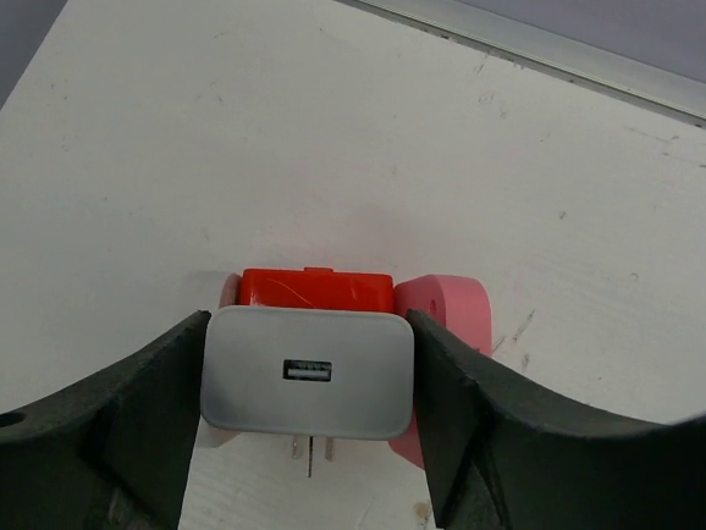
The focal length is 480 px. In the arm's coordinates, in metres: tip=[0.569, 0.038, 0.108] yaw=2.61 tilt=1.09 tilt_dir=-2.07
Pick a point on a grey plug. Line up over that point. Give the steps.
Grey plug: at (307, 371)
Spot straight below the gripper: (310, 319)
Error right in the image ≈ 0.002 m
Error up in the image ≈ -0.015 m
Image right, in the arm's axes = (cos(yaw), sin(yaw)) = (cos(2.61), sin(2.61)) = (-0.862, 0.507)
Image up, in the arm's axes = (-sin(yaw), cos(yaw)) = (-0.507, -0.862)
Move = error right * image right + error up * image up = 0.002 * (-0.862, 0.507) + (-0.015) * (-0.507, -0.862) = (0.006, 0.014) m
Target = tip + move = (0.569, 0.038) + (0.006, 0.014) = (0.575, 0.052) m
Length of the move = sqrt(0.006^2 + 0.014^2) = 0.015 m
Already lined up (within 0.02 m)? 0.015 < 0.02, so yes
